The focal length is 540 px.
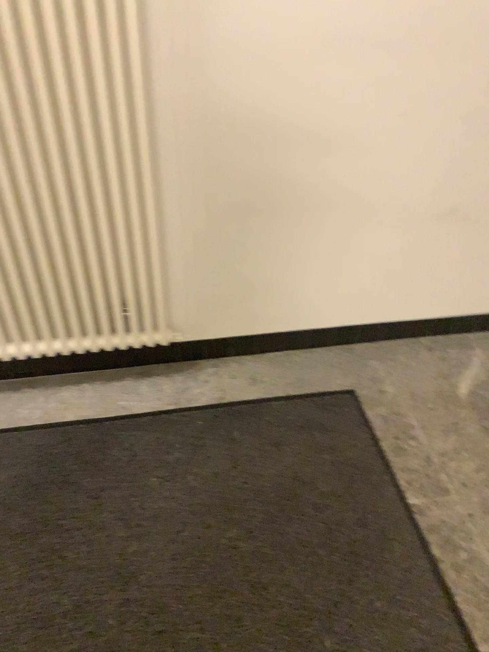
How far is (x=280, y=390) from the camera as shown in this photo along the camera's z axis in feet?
6.20

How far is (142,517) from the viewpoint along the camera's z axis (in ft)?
4.87

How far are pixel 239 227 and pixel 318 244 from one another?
11.2 inches

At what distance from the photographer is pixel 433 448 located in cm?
169

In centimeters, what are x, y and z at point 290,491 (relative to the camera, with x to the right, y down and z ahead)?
(14, 50, 156)

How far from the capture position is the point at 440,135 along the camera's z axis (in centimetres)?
164

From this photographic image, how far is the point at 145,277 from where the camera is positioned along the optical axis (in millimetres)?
1768

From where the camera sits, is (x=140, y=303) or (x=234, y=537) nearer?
(x=234, y=537)

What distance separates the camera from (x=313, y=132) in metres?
1.57

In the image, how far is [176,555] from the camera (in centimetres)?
140

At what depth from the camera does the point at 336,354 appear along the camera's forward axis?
81.1 inches

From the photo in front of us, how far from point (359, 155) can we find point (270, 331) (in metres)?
0.71

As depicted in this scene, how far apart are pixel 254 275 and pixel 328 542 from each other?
0.88 metres

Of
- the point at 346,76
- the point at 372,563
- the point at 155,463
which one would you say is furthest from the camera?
the point at 155,463

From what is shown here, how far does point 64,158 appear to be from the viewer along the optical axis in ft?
4.72

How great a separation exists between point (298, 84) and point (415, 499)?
1217 millimetres

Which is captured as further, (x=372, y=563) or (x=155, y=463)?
(x=155, y=463)

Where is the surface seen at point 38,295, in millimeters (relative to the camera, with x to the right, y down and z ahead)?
(-638, -73, 1667)

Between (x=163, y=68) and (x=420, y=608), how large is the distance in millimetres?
1501

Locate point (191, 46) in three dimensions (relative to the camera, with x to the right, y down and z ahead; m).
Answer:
(-0.13, -0.70, 1.38)

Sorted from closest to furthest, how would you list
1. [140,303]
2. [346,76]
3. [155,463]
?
1. [346,76]
2. [155,463]
3. [140,303]

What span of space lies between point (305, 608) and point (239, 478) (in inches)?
16.0
